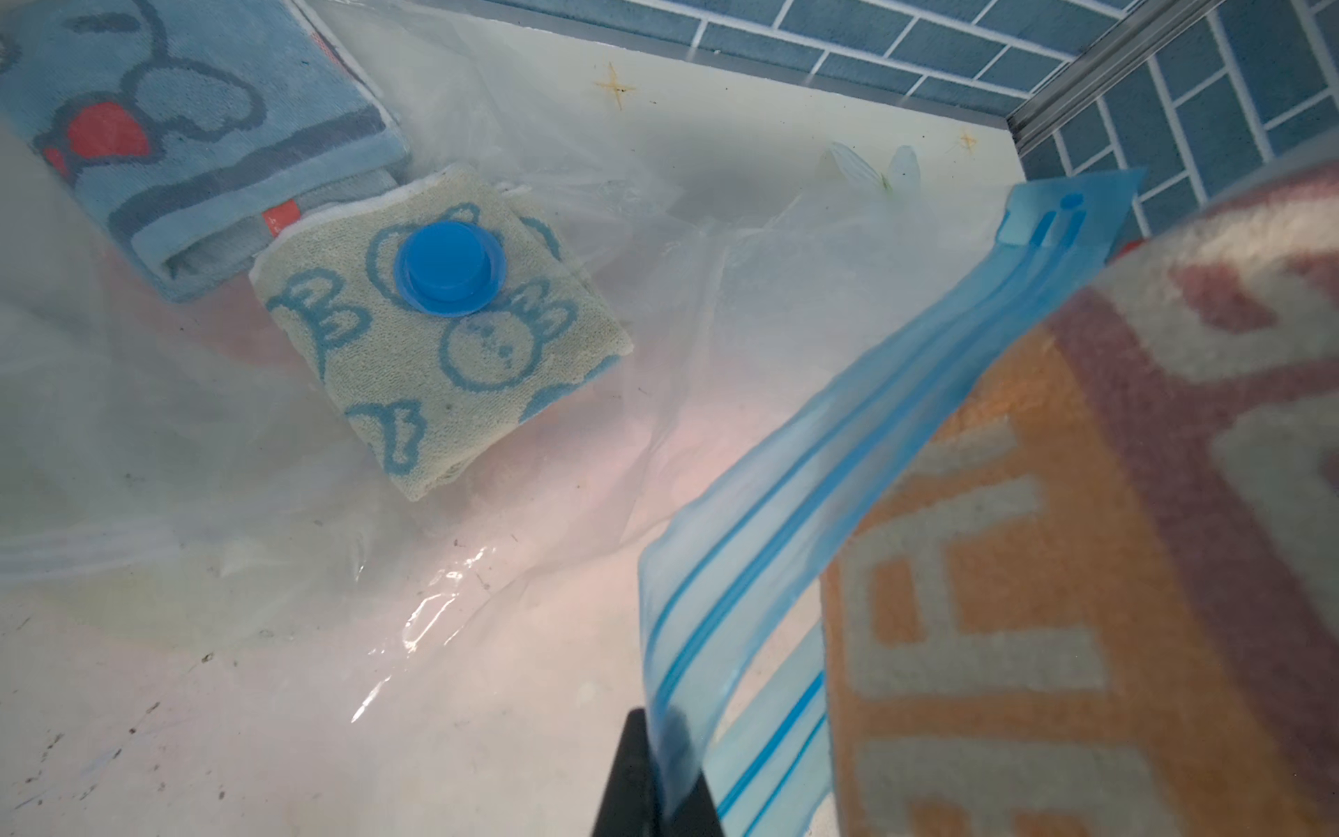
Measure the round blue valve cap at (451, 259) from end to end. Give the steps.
Actual span ~ 4.6 cm
Edge pixels: (442, 316), (458, 221)
Apparent span = sqrt((458 - 442)**2 + (316 - 221)**2) = 96 px
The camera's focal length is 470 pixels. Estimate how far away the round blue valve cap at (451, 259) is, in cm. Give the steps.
Depth = focal length * actual span / apparent span = 470 * 4.6 / 96 = 22.5 cm
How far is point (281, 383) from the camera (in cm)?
22.4
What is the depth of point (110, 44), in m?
0.217
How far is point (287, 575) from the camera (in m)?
0.212
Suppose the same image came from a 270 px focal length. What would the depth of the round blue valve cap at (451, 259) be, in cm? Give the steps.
Depth = focal length * actual span / apparent span = 270 * 4.6 / 96 = 12.9 cm
